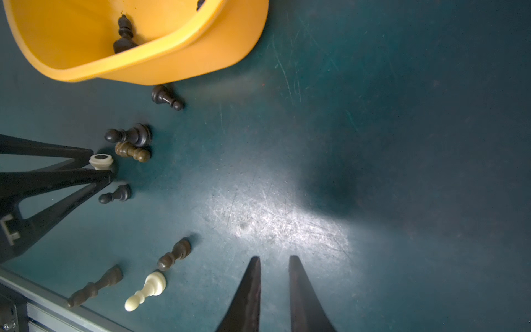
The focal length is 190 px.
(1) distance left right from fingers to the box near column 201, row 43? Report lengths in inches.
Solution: 1.4 inches to the left
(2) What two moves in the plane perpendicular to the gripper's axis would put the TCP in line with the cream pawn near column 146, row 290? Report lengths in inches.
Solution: 4.8 inches to the left, 3.9 inches down
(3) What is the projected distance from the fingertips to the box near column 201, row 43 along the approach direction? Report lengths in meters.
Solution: Approximately 0.050 meters
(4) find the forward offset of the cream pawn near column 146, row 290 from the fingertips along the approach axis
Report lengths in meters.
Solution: Approximately 0.049 meters
